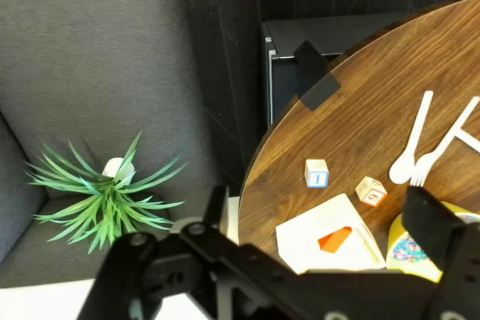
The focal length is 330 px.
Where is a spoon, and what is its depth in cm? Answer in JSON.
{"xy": [402, 167], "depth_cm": 49.7}
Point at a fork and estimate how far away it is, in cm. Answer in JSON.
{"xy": [426, 161], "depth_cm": 49.8}
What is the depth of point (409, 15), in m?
0.40
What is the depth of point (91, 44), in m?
0.98
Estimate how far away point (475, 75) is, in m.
0.43
